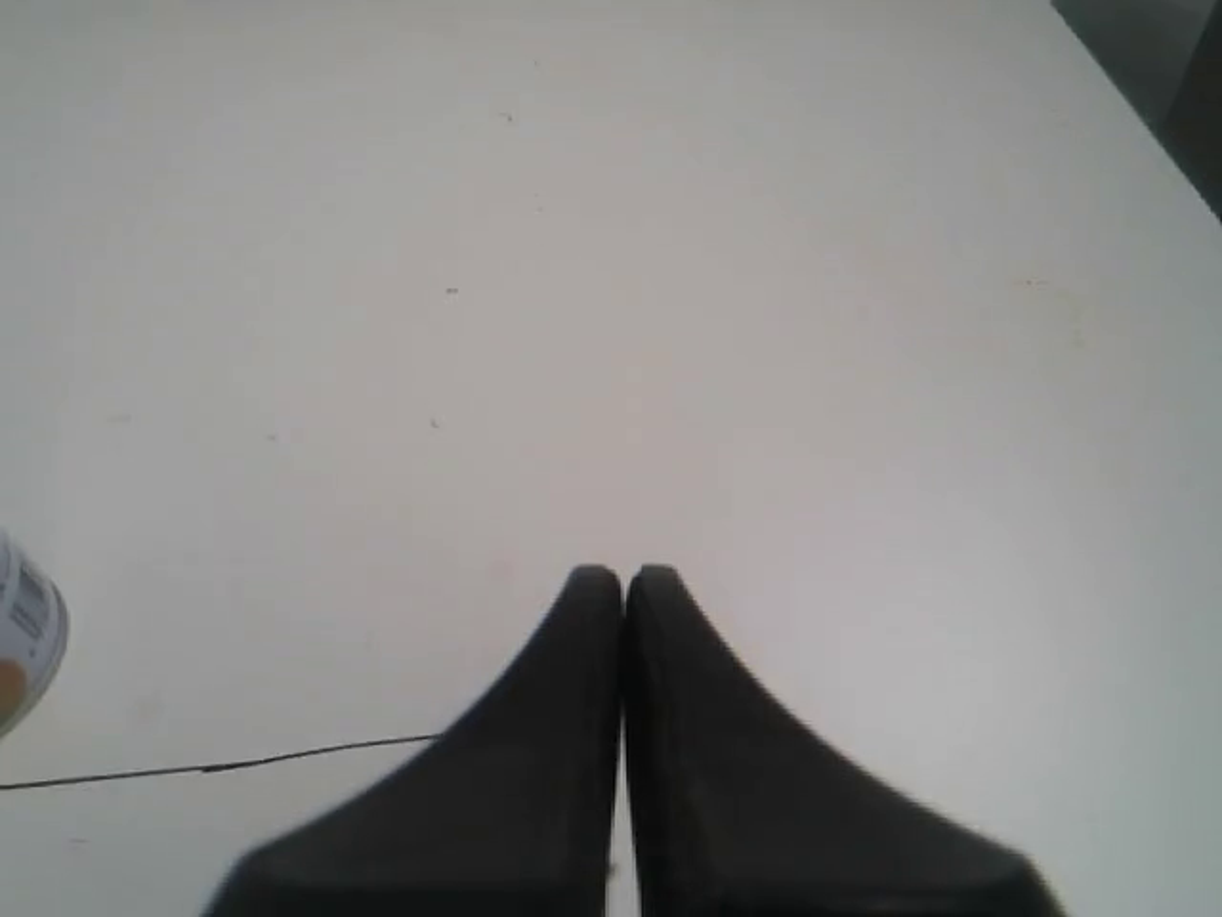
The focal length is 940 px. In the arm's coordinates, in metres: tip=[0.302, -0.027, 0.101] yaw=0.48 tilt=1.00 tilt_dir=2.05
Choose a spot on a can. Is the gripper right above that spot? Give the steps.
Can: pixel (31, 602)
Where the gripper would land: (600, 888)
Error right in the picture ≈ -0.143 m
Error up in the picture ≈ 0.059 m
Picture right, in the arm's axes = (cos(yaw), sin(yaw)) = (cos(0.48), sin(0.48)) = (0.887, 0.462)
Picture up, in the arm's axes = (-sin(yaw), cos(yaw)) = (-0.462, 0.887)
Move = error right · picture right + error up · picture up = -0.143 · (0.887, 0.462) + 0.059 · (-0.462, 0.887) = (-0.154, -0.014) m
Goal = tip + move = (0.302, -0.027) + (-0.154, -0.014) = (0.148, -0.041) m
Length of the move = √((-0.154)² + (-0.014)²) = 0.155 m
Lined up (within 0.02 m)? 0.155 ≥ 0.02, so no
